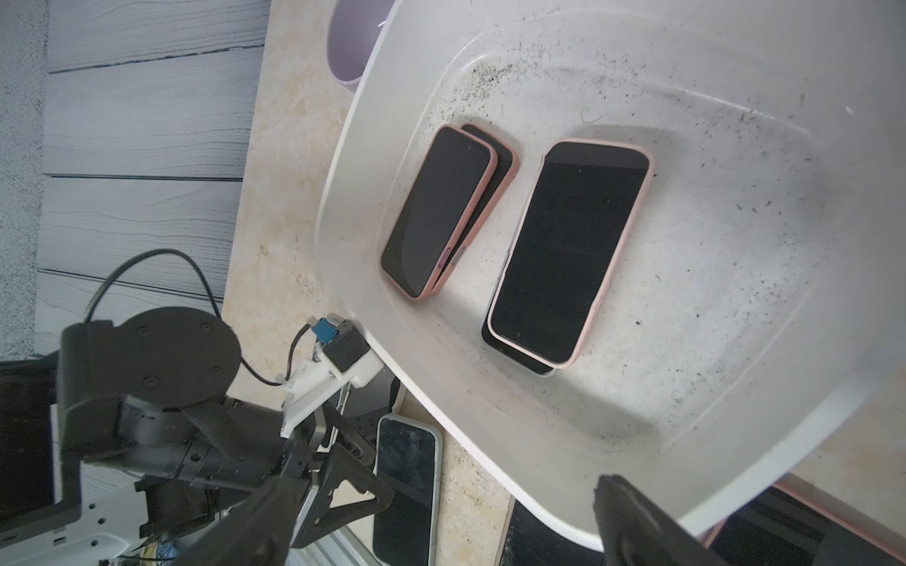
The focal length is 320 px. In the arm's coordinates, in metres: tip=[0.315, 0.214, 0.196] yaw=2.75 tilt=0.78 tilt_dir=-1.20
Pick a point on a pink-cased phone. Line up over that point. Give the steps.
Pink-cased phone: at (574, 140)
Spot straight below the gripper: (581, 384)
Gap right in the image ~ 0.001 m
Gap up in the image ~ 0.173 m
Image right, in the arm's axes = (cos(yaw), sin(yaw)) = (cos(2.75), sin(2.75)) = (-0.924, 0.382)
Image up, in the arm's axes = (-sin(yaw), cos(yaw)) = (-0.382, -0.924)
Move = gap right * image right + gap up * image up = 0.001 * (-0.924, 0.382) + 0.173 * (-0.382, -0.924) = (-0.067, -0.159) m
Target = tip + move = (0.315, 0.214) + (-0.067, -0.159) = (0.248, 0.055) m
Length of the move = sqrt((-0.067)**2 + (-0.159)**2) = 0.173 m
Already lined up (within 0.02 m)? 0.173 >= 0.02, so no
